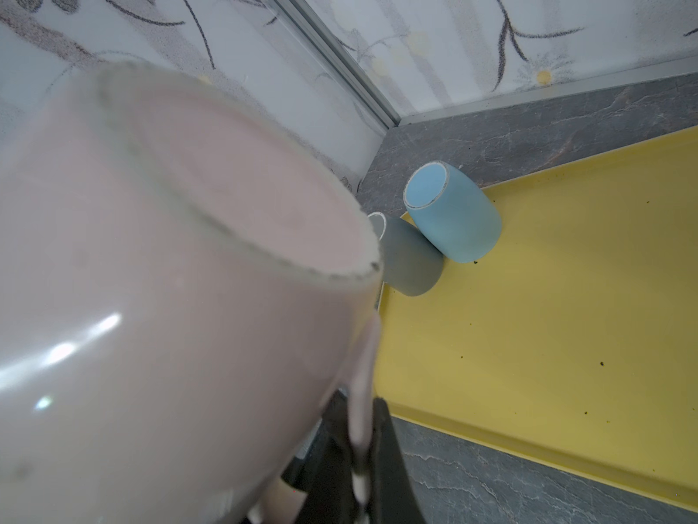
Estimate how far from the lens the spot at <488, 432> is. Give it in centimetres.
27.6 cm
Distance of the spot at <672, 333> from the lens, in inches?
8.4 in
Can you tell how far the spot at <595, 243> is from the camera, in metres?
0.268 m
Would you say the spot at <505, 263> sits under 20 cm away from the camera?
nope
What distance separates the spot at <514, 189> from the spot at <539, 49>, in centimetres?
18.4 cm
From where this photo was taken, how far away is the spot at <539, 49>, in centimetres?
36.7 cm
